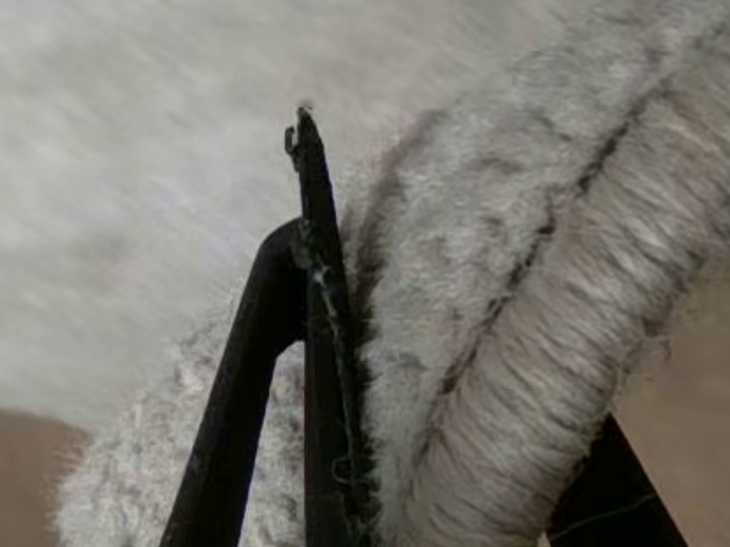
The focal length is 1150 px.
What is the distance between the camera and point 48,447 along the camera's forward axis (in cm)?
73.8

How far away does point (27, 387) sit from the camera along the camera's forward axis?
69.0 cm

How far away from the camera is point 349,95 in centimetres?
43.0

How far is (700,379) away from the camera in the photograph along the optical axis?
1.502ft

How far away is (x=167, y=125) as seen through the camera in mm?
484

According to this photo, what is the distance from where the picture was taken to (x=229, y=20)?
433 mm

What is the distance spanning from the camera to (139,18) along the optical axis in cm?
45.1

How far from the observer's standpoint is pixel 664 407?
477 mm

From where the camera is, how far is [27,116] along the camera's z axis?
1.702 ft
